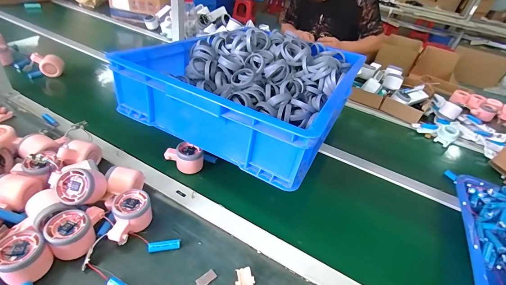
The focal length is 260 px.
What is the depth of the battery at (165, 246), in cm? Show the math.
Edge pixels: (147, 248), (180, 243)
Actual size ≈ 5.5 cm
Size in pixels = √((180 - 147)² + (248 - 243)²) = 33 px
Depth = focal length × actual size / size in pixels = 260 × 5.5 / 33 = 43.3 cm
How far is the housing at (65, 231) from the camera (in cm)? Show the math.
Edge pixels: (48, 244), (91, 221)
Actual size ≈ 7.5 cm
Size in pixels = √((91 - 48)² + (244 - 221)²) = 49 px
Depth = focal length × actual size / size in pixels = 260 × 7.5 / 49 = 39.8 cm
